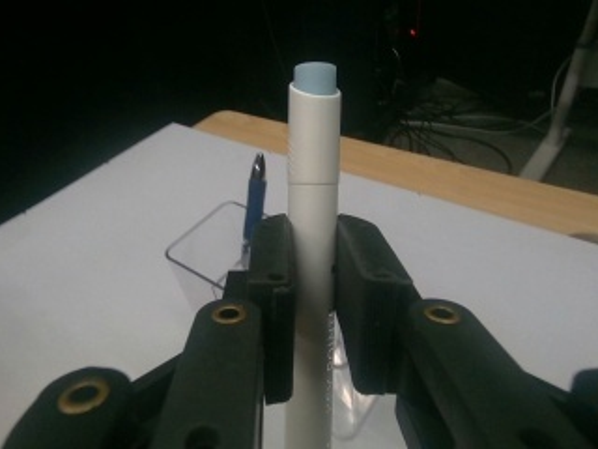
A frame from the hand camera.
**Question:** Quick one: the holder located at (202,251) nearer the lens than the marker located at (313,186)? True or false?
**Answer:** false

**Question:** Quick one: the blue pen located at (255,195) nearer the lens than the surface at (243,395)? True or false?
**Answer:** false

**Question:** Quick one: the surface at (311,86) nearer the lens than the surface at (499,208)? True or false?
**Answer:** true

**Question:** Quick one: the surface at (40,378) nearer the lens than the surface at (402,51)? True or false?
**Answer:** true

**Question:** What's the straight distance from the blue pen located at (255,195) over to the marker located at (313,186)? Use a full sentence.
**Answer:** A straight line from the blue pen located at (255,195) to the marker located at (313,186) would be 6.6 inches long.

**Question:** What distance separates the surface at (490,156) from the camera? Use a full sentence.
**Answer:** From the viewpoint of this photo, the surface at (490,156) is 65.6 inches away.

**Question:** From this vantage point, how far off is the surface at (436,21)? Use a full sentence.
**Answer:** The camera is separated from the surface at (436,21) by 74.4 inches.

